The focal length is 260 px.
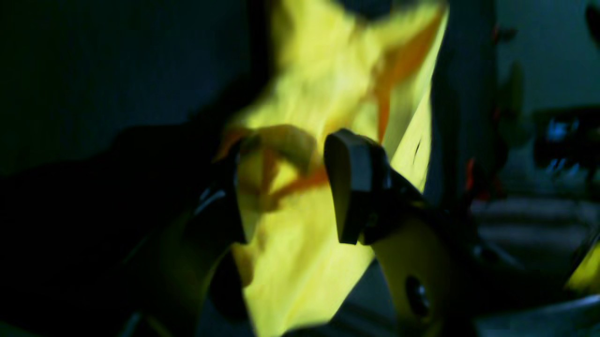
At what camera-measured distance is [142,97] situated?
0.405ft

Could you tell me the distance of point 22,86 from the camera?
9.6 cm

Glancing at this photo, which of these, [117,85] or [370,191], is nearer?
[370,191]

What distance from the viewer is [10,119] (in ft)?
0.307

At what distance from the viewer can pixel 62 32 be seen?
104mm

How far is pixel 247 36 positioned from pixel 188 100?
60mm

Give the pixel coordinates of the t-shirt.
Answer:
(305, 84)

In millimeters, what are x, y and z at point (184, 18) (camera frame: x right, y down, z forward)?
(-65, -83, 137)

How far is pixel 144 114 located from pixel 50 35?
44 millimetres

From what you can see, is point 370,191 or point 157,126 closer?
point 370,191

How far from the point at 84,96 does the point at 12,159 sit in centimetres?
3.5

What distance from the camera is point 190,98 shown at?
139 millimetres

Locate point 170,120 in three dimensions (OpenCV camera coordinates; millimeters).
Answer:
(-69, -26, 131)

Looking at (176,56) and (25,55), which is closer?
(25,55)

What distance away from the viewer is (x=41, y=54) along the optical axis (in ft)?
0.327

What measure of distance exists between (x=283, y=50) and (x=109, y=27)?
0.264ft

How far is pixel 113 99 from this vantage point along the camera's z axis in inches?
4.54

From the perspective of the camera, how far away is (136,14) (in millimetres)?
122
